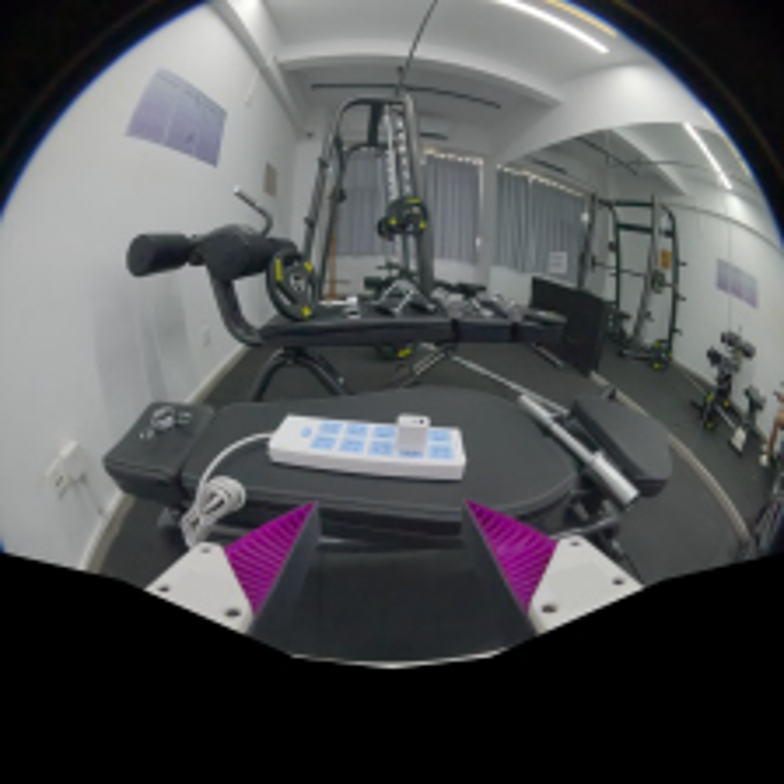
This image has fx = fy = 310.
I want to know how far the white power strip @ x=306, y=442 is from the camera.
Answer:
45.4cm.
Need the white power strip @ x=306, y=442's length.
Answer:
29.0cm.
